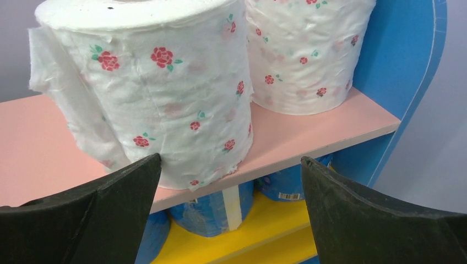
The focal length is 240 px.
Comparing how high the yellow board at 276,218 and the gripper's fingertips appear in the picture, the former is lower.
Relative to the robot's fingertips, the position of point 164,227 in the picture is lower.
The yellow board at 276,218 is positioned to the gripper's right.
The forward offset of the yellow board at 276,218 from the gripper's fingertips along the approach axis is 1 inch.
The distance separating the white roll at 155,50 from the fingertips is 3 inches.
